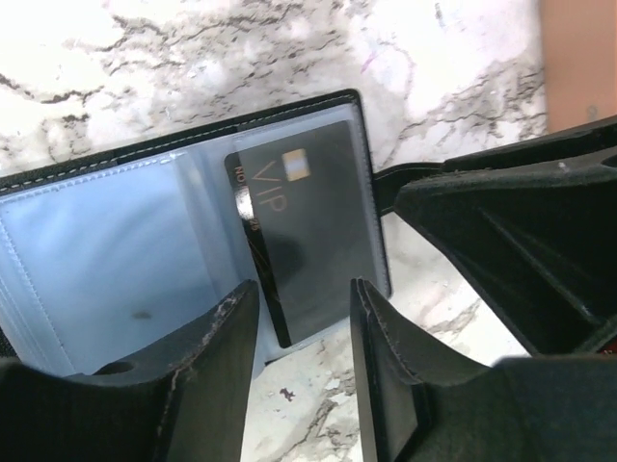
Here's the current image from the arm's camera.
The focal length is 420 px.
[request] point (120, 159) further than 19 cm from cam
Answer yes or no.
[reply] no
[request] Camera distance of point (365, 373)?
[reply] about 9.9 cm
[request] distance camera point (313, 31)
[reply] about 16.7 cm
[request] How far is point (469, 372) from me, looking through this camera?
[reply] about 6.9 cm
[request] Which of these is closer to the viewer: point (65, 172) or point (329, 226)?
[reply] point (65, 172)
